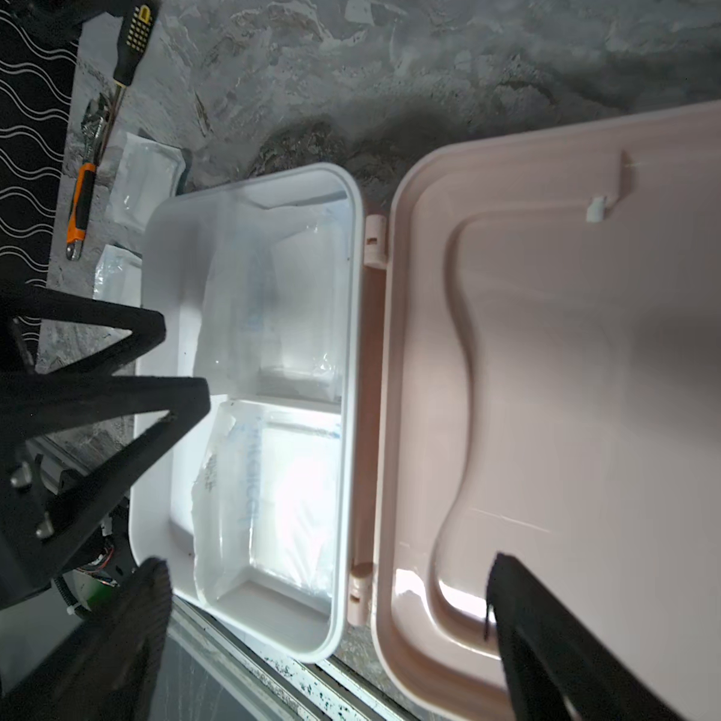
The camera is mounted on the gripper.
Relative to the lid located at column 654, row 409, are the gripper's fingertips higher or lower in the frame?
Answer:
In the frame, the gripper's fingertips appear lower than the lid located at column 654, row 409.
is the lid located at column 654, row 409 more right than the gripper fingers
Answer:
yes
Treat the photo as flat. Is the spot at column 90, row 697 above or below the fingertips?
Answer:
In the photo, the spot at column 90, row 697 is below the fingertips.
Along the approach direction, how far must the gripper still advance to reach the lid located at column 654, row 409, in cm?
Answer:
7.0 cm more.
